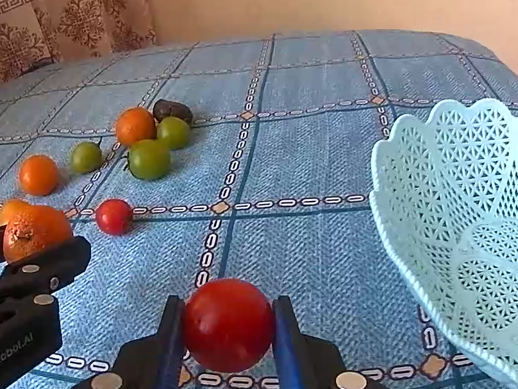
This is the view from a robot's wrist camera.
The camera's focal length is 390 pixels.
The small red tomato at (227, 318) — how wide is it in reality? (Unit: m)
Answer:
~0.027 m
